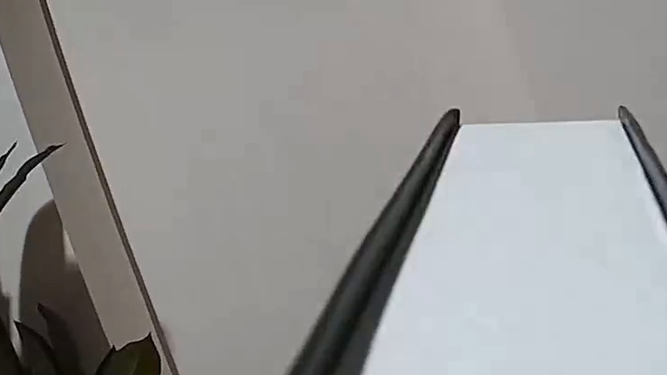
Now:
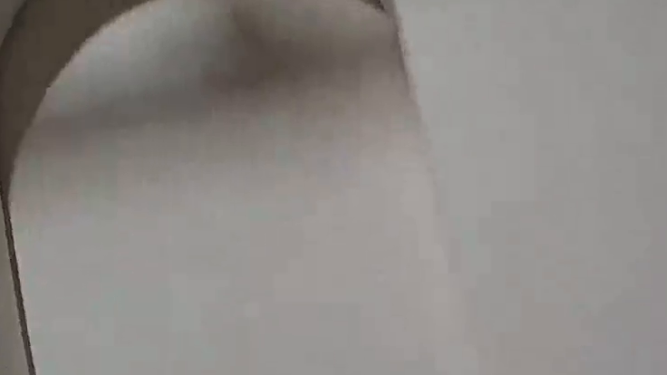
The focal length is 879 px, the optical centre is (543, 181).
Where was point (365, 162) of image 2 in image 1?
out of view
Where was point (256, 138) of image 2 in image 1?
out of view
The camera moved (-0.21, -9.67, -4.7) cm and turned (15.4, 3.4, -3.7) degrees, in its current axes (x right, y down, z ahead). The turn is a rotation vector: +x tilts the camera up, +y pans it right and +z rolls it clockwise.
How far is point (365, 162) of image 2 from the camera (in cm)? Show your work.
Same point in image 1: out of view, so can't triangulate
Depth by eye ~ 165.5 cm
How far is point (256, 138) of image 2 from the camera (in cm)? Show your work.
Same point in image 1: out of view, so can't triangulate
Depth by eye ~ 164.1 cm
